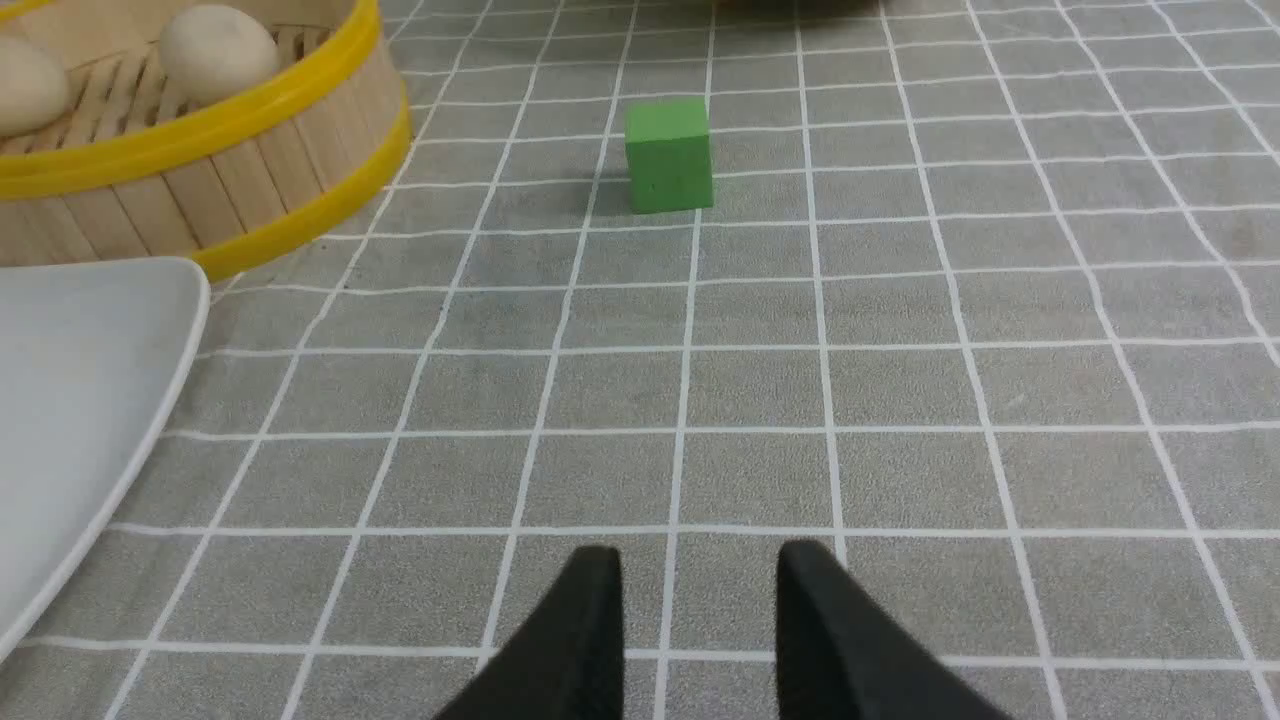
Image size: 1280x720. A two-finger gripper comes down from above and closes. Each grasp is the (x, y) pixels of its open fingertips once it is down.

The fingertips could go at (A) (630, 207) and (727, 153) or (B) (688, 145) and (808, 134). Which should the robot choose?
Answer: A

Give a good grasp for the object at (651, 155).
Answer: [[609, 179], [733, 169]]

